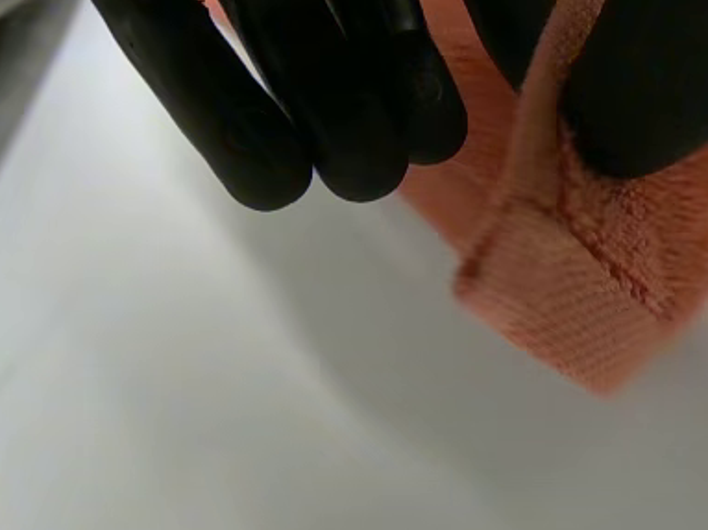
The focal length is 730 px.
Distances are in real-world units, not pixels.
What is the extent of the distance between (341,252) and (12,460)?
107mm

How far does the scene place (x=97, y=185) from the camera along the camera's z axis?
0.744 ft

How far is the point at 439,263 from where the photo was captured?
0.177 metres

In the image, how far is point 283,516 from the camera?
0.180m

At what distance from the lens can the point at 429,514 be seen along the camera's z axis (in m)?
0.165

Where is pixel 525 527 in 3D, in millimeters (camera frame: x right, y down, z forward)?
(37, 56, 156)

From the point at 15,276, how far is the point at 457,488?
0.475ft

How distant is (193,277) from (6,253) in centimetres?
6.7

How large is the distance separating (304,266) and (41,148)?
4.12 inches

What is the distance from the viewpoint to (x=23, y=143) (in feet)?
0.796

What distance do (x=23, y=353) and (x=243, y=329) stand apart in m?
0.069

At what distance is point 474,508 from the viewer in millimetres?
161

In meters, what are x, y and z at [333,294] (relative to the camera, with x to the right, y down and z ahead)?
(-0.005, 0.007, 0.186)

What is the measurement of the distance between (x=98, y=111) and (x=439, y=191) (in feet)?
0.389

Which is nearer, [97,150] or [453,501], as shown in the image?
[453,501]

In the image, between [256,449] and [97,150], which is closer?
[256,449]

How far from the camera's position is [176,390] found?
198 millimetres

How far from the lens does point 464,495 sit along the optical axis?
0.163m

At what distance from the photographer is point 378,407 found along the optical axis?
17.6 cm

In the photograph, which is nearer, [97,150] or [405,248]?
[405,248]

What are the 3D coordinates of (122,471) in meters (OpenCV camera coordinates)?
(-0.058, 0.053, 0.198)
